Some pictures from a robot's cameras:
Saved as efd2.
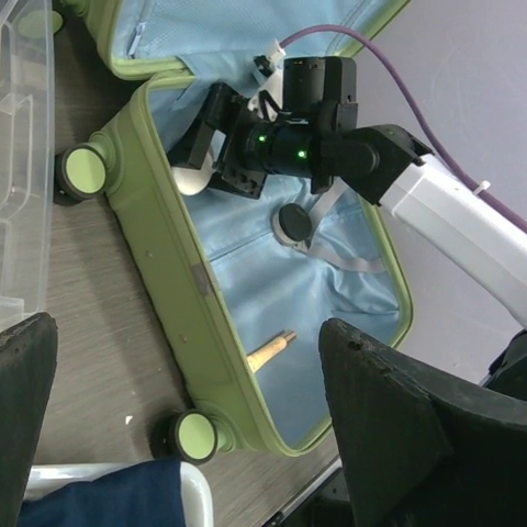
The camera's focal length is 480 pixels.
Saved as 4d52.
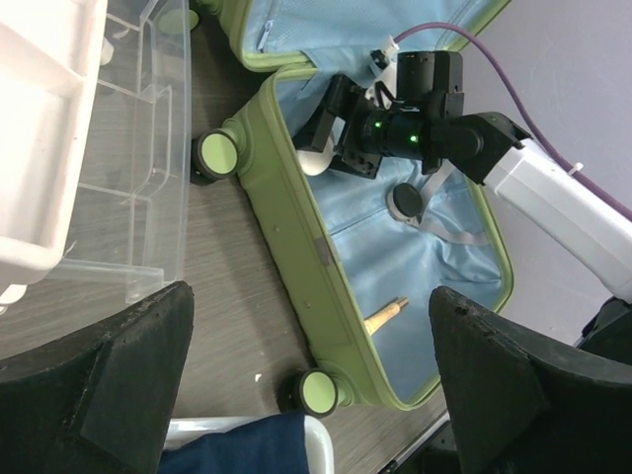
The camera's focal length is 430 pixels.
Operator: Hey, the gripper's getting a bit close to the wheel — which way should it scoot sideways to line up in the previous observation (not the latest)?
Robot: left
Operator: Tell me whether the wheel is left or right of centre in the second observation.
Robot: left
